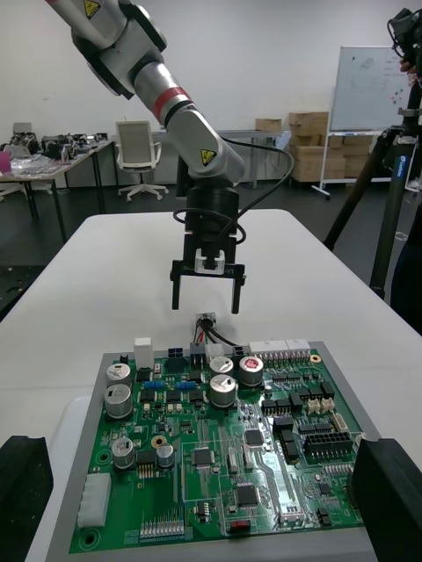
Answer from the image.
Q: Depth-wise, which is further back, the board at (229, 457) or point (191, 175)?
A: Point (191, 175).
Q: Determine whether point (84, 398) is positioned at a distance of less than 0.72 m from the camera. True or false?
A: True.
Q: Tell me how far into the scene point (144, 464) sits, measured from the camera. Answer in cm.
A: 19.9 cm.
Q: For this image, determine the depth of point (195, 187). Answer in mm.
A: 540 mm.
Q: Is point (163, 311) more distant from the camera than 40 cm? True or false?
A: True.
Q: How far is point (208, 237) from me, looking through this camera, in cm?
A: 51.9 cm.
